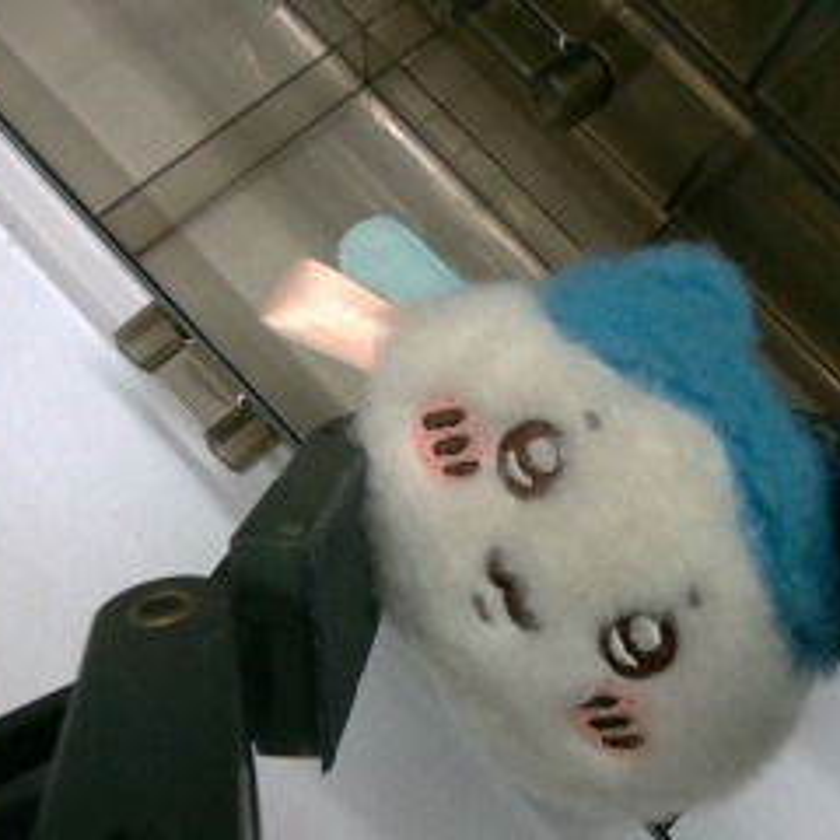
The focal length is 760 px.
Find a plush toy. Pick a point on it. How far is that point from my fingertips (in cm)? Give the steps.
Where the fingertips would meet: at (583, 463), depth ≈ 11.2 cm
Plush toy: at (610, 579), depth ≈ 6.3 cm
Forward = object depth - fingertip depth = 6.3 - 11.2 = -4.9 cm
Right of the fingertips ≈ -0.2 cm
Down from the fingertips ≈ 0.7 cm
Straight-line distance = √(forward² + right² + down²) = √((-4.9)² + (-0.2)² + 0.7²) = 5.0 cm
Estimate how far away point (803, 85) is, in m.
0.095
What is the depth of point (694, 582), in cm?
6.3
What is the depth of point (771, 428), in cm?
6.8
